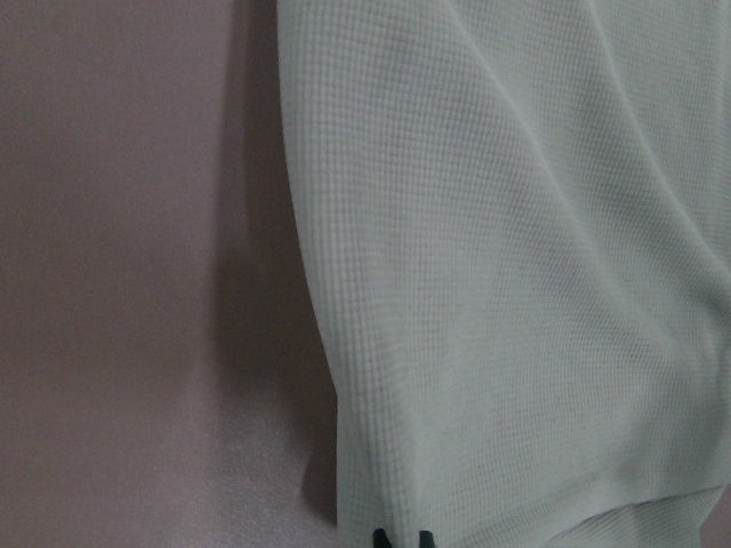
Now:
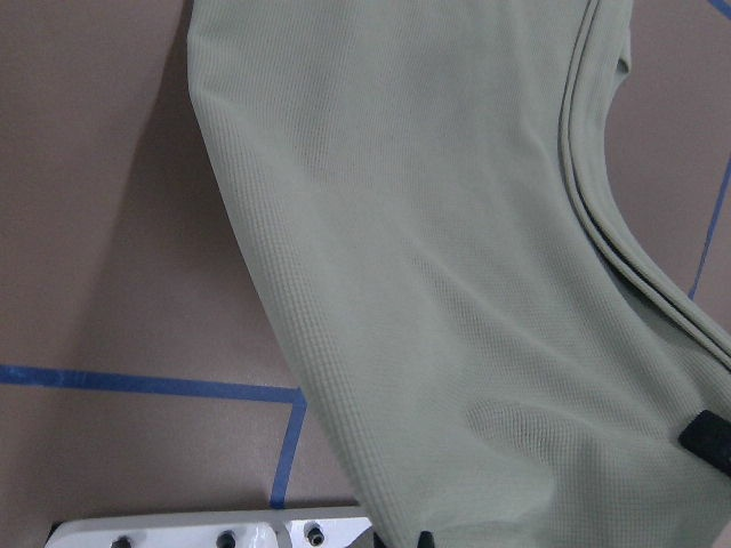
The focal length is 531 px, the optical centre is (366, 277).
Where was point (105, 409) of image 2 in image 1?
out of view
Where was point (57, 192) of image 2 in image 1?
out of view
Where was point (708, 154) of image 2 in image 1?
out of view
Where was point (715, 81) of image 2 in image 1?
out of view
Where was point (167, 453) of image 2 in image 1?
out of view
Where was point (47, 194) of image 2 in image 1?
out of view
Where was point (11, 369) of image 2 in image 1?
out of view
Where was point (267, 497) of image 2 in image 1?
out of view
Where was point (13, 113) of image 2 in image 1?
out of view
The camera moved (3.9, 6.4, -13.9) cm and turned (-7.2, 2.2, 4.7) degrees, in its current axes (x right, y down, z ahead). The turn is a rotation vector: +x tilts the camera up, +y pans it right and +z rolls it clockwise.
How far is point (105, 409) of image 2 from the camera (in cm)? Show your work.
Match in image 1: out of view, so can't triangulate
Depth by eye ~ 29.4 cm
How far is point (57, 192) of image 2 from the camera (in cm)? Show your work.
Match in image 1: out of view, so can't triangulate
Depth by eye ~ 26.5 cm
